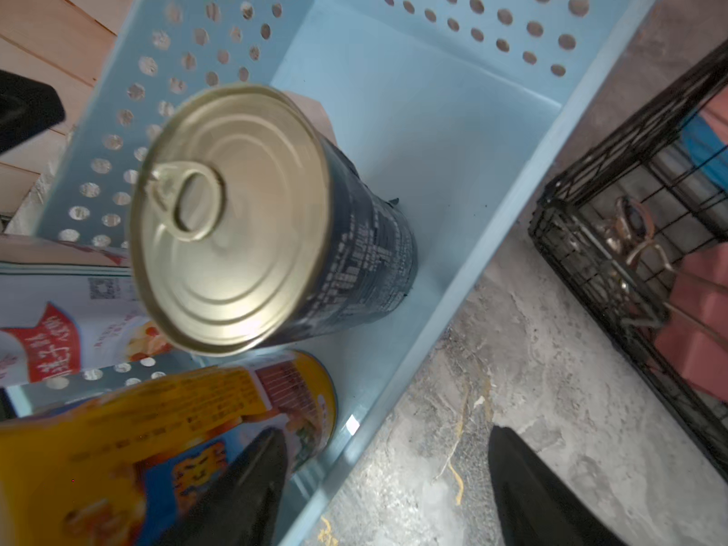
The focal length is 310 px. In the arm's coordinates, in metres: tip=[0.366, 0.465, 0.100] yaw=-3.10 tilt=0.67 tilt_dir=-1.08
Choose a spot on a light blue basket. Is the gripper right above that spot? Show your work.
Light blue basket: at (454, 95)
Spot straight below the gripper: (438, 386)
Error right in the picture ≈ 0.013 m
Error up in the picture ≈ 0.158 m
Picture right, in the arm's axes = (cos(yaw), sin(yaw)) = (cos(-3.10), sin(-3.10)) = (-0.999, -0.042)
Picture up, in the arm's axes = (-sin(yaw), cos(yaw)) = (0.042, -0.999)
Move = error right * picture right + error up * picture up = 0.013 * (-0.999, -0.042) + 0.158 * (0.042, -0.999) = (-0.006, -0.158) m
Target = tip + move = (0.366, 0.465) + (-0.006, -0.158) = (0.360, 0.307) m
Length of the move = sqrt((-0.006)^2 + (-0.158)^2) = 0.158 m
Lined up (within 0.02 m)? 0.158 >= 0.02, so no
